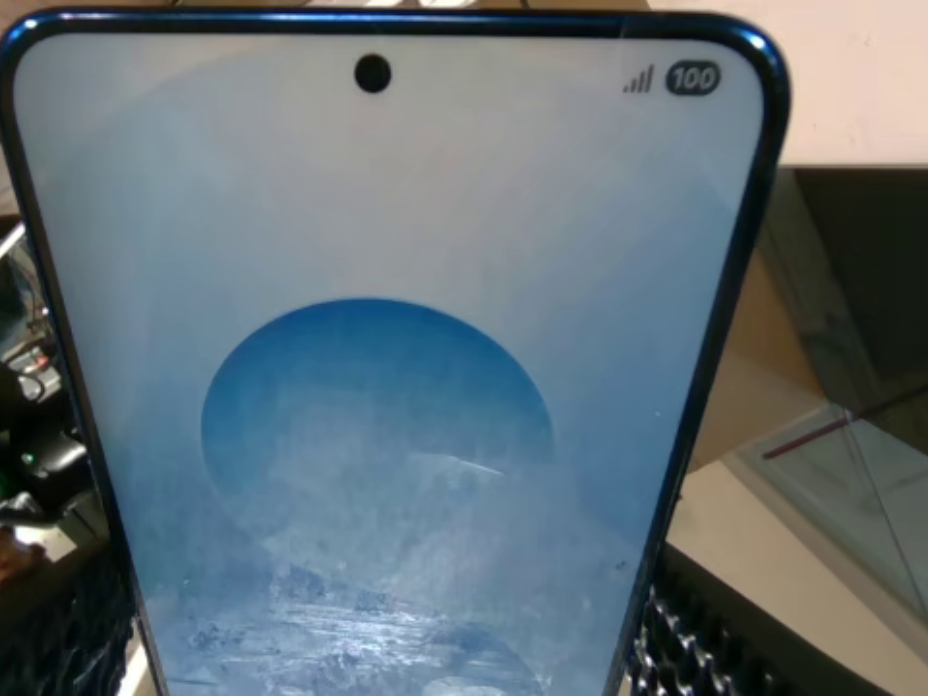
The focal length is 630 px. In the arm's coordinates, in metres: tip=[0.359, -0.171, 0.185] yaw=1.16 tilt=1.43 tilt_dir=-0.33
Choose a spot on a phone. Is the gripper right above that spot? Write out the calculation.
Phone: at (383, 389)
Where the gripper would land: (381, 571)
Error right in the picture ≈ 0.018 m
Error up in the picture ≈ 0.011 m
Picture right, in the arm's axes = (cos(yaw), sin(yaw)) = (cos(1.16), sin(1.16)) = (0.399, 0.917)
Picture up, in the arm's axes = (-sin(yaw), cos(yaw)) = (-0.917, 0.399)
Move = error right × picture right + error up × picture up = 0.018 × (0.399, 0.917) + 0.011 × (-0.917, 0.399) = (-0.003, 0.021) m
Goal = tip + move = (0.359, -0.171) + (-0.003, 0.021) = (0.356, -0.150) m
Length of the move = √((-0.003)² + 0.021²) = 0.021 m
Lined up (within 0.02 m)? 0.021 ≥ 0.02, so no
